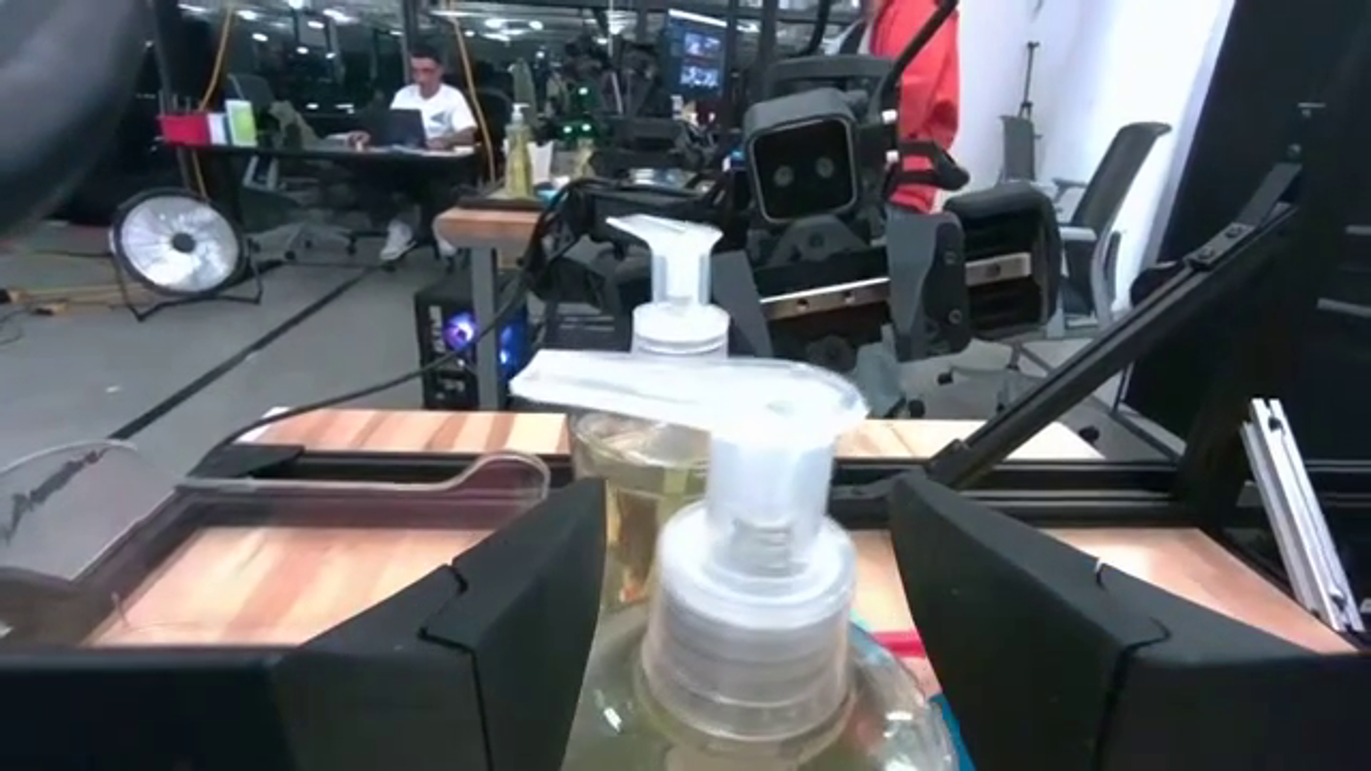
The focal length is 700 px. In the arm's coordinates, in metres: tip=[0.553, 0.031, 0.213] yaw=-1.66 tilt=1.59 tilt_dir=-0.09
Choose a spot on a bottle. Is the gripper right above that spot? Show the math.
Bottle: at (740, 684)
Spot straight below the gripper: below the image
Error right in the image ≈ -0.003 m
Error up in the image ≈ -0.029 m (measured parallel to the ground, though from here the point appears above the landing spot)
Image right, in the arm's axes = (cos(yaw), sin(yaw)) = (cos(-1.66), sin(-1.66)) = (-0.089, -0.996)
Image up, in the arm's axes = (-sin(yaw), cos(yaw)) = (0.996, -0.089)
Move = error right × image right + error up × image up = -0.003 × (-0.089, -0.996) + (-0.029) × (0.996, -0.089) = (-0.029, 0.006) m
Target = tip + move = (0.553, 0.031) + (-0.029, 0.006) = (0.524, 0.037) m
Distance to move = √((-0.029)² + 0.006²) = 0.030 m
Lined up (within 0.02 m)? 0.030 ≥ 0.02, so no
